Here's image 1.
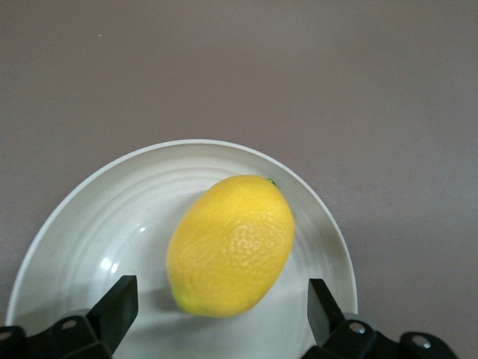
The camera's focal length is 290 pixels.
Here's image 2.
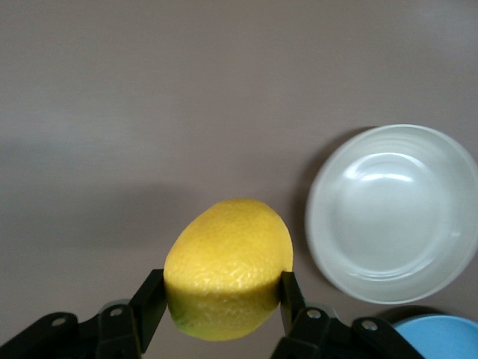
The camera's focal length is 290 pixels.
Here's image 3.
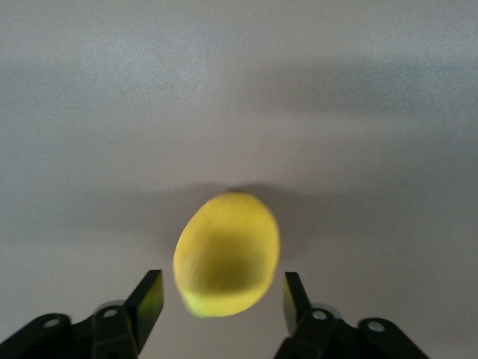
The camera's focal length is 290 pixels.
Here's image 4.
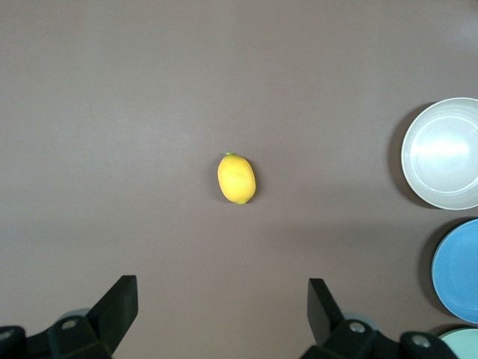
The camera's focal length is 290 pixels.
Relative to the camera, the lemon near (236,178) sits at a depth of 48.2 centimeters.
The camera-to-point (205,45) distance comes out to 52.6 centimeters.
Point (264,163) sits 53.9 centimeters from the camera.
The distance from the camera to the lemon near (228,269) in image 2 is 12.4 centimeters.
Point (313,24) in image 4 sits 51.8 centimeters from the camera.
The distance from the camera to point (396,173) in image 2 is 31.7 centimeters.
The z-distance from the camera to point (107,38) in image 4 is 53.0 centimeters.
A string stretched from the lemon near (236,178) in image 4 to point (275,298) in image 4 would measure 25.2 centimeters.
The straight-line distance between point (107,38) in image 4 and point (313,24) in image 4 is 37.8 centimeters.
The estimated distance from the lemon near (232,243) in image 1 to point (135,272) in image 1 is 7.6 centimeters.
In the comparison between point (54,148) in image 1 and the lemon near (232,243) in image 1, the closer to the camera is the lemon near (232,243) in image 1.
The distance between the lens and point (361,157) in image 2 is 30.9 centimeters.
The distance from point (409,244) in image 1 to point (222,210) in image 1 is 18.6 centimeters.
